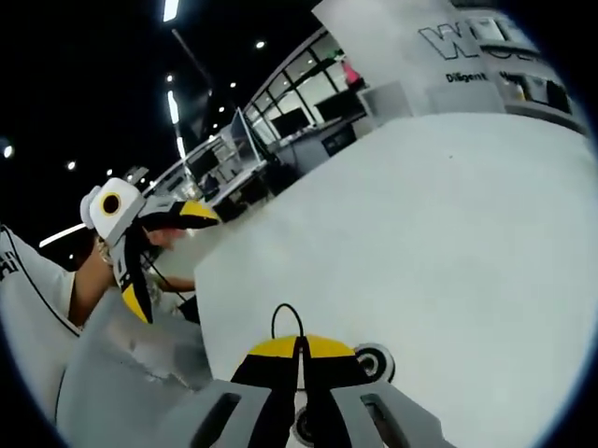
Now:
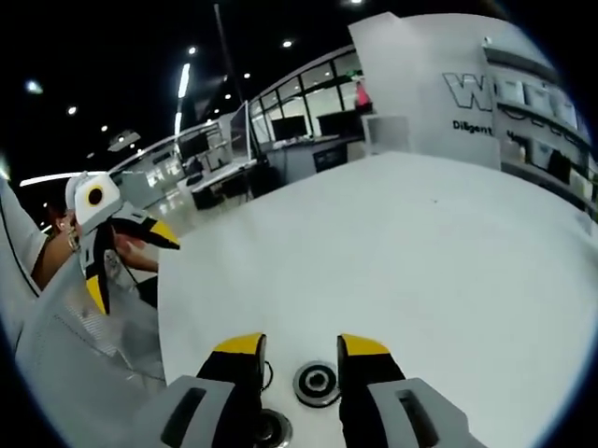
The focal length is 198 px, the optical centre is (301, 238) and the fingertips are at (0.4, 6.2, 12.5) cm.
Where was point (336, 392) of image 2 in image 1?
[386, 375]
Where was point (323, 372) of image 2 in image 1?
[372, 356]
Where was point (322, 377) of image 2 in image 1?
[372, 361]
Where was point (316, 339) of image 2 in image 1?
[361, 322]
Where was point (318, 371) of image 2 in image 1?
[366, 354]
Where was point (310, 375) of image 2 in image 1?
[360, 361]
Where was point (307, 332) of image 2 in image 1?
[351, 317]
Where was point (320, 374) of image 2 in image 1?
[370, 358]
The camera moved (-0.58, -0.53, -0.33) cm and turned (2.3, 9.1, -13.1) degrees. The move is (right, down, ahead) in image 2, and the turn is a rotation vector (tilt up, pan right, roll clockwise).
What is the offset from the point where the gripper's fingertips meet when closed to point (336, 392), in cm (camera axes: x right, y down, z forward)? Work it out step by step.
Match in image 1: (386, 375)
Lens distortion: too large to triangulate
Estimated depth: about 12.0 cm
Right of the camera: about 2.8 cm
Down from the camera: about 12.2 cm
From the fingertips = (right, down, depth) - fingertips = (2.8, 12.2, 12.0) - (0.4, 6.2, 12.5) = (2.4, 6.0, -0.5) cm
Would the fingertips close on that exact spot? no
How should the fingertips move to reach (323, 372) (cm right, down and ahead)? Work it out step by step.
Match in image 1: (372, 356)
Lens distortion: too large to triangulate
Estimated depth: about 13.7 cm
Right of the camera: about 1.9 cm
Down from the camera: about 11.3 cm
From the fingertips = (right, down, depth) - fingertips = (1.9, 11.3, 13.7) - (0.4, 6.2, 12.5) = (1.5, 5.1, 1.2) cm
Would the fingertips close on that exact spot? no
